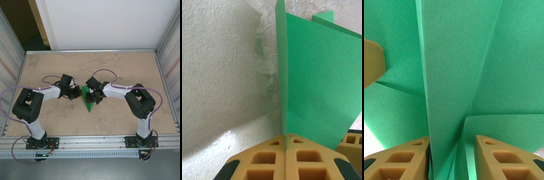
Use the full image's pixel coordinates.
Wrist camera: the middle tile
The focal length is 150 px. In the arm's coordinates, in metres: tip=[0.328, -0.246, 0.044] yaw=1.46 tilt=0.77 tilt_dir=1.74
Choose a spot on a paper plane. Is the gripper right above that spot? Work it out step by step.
Paper plane: at (328, 90)
Spot straight below the gripper: (260, 124)
Offset right in the image ≈ 0.031 m
Offset up in the image ≈ 0.028 m
Image right, in the arm's axes = (cos(yaw), sin(yaw)) = (cos(1.46), sin(1.46)) = (0.111, 0.994)
Image up, in the arm's axes = (-sin(yaw), cos(yaw)) = (-0.994, 0.111)
Move = offset right * image right + offset up * image up = 0.031 * (0.111, 0.994) + 0.028 * (-0.994, 0.111) = (-0.024, 0.034) m
Goal = tip + move = (0.328, -0.246) + (-0.024, 0.034) = (0.304, -0.212) m
Distance to move = sqrt((-0.024)^2 + 0.034^2) = 0.042 m
Lined up (within 0.02 m)? 0.042 >= 0.02, so no
